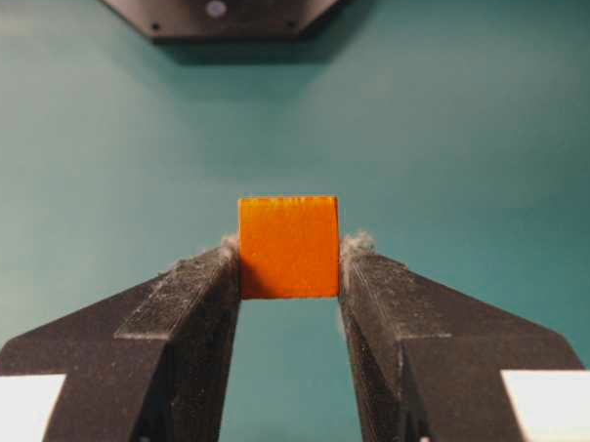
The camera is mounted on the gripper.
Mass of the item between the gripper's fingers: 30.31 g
does point 152,73 sit closer to the lens than the block at 288,246 does
Yes or no?
=> No.
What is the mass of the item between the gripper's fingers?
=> Its mass is 30.31 g.
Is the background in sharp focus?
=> No, the background looks soft and blurry.
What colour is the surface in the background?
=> Teal green
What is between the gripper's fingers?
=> The gripper is holding a small orange block between its two fingers.
Please report the distance between the lens and point 181,86.
=> Point 181,86 sits 14.6 in from the camera.
